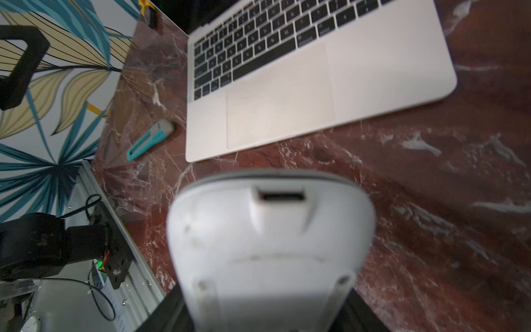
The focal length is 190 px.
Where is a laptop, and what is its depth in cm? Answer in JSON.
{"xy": [297, 67], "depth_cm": 20.8}
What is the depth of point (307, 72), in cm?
20.1
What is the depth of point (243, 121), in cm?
24.0
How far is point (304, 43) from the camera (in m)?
0.207
